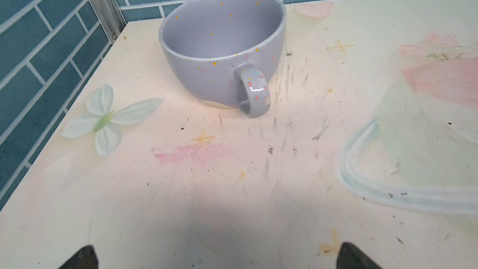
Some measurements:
**In camera terms, does the TCP go up or down to point at the mug seen at (222, 34)? Reply in plain English.**
Up in the wrist-cam view.

**Figure out whether the mug seen at (222, 34) lies left or right of the hand. Reply in plain English.**
It's right for the mug seen at (222, 34).

**In this picture, how far from the camera is the mug seen at (222, 34) in millimetres? Reply in plain English.**
Around 289 millimetres.

